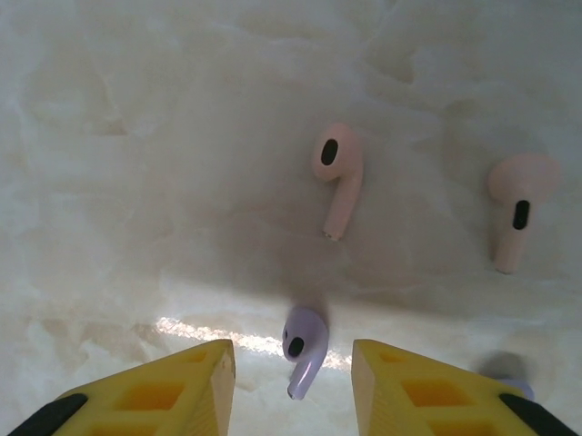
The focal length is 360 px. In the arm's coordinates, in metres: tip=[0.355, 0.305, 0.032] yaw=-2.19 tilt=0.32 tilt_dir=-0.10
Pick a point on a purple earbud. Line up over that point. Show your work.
Purple earbud: pixel (305, 348)
Where the gripper would land: (297, 342)
Offset right in the image ≈ 0.003 m
Offset up in the image ≈ -0.002 m
Image right, in the arm's axes = (cos(yaw), sin(yaw)) = (cos(-2.19), sin(-2.19)) = (-0.580, -0.814)
Image up, in the arm's axes = (-sin(yaw), cos(yaw)) = (0.814, -0.580)
Move = offset right · image right + offset up · image up = 0.003 · (-0.580, -0.814) + (-0.002) · (0.814, -0.580) = (-0.003, -0.001) m
Goal = tip + move = (0.355, 0.305) + (-0.003, -0.001) = (0.352, 0.304) m
Length of the move = √((-0.003)² + (-0.001)²) = 0.003 m
Lined up before the move (within 0.02 m)? 0.003 < 0.02, so yes
